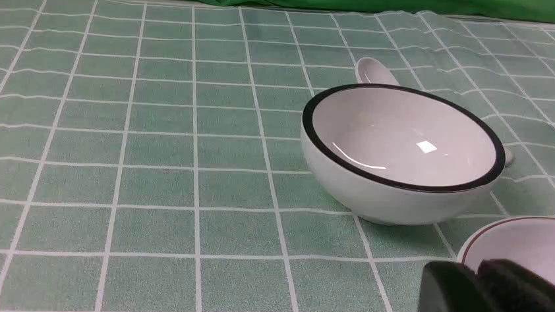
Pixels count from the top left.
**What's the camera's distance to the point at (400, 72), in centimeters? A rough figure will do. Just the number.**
53

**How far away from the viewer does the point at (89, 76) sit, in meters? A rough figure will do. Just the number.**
0.46

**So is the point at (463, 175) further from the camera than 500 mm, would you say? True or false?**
False.

